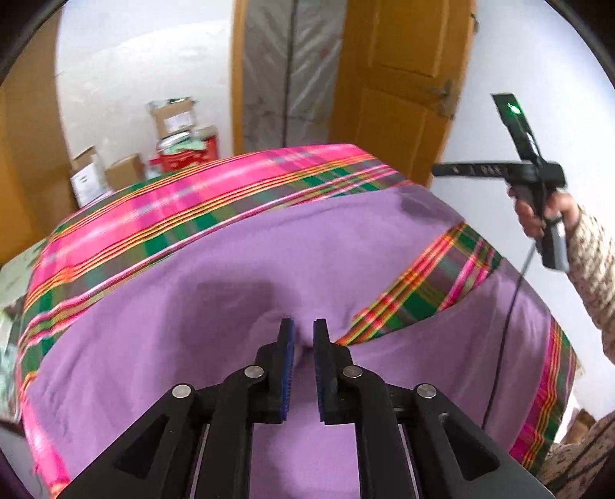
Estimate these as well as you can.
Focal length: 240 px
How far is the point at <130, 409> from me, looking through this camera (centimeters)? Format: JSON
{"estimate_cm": 13.6}

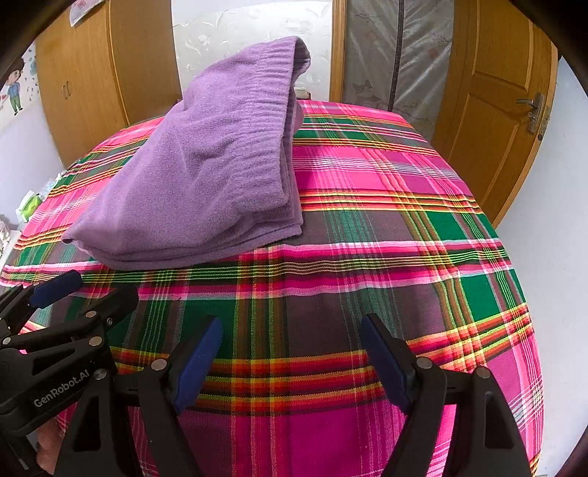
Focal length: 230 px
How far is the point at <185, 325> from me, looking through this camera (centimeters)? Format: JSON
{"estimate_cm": 12.4}

